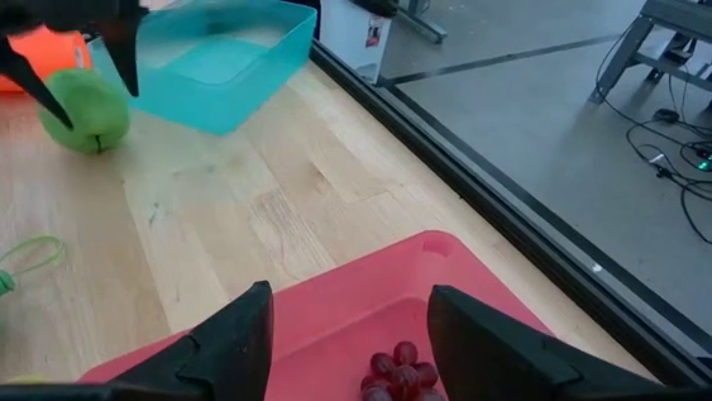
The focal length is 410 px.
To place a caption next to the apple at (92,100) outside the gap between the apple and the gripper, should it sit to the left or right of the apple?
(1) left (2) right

1

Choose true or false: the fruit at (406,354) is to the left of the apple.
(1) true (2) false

2

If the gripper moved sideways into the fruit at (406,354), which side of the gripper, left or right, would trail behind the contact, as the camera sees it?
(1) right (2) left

2

